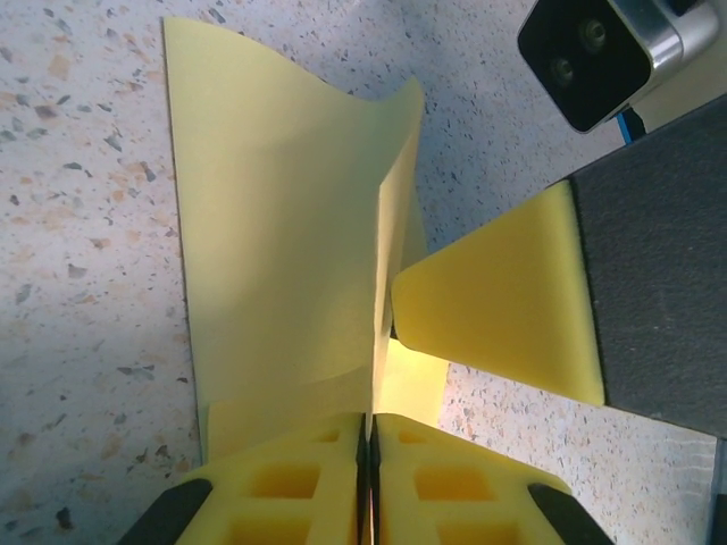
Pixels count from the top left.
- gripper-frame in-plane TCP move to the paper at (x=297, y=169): Left by 2.2 centimetres and up by 4.0 centimetres
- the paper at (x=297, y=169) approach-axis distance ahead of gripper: 6.2 centimetres
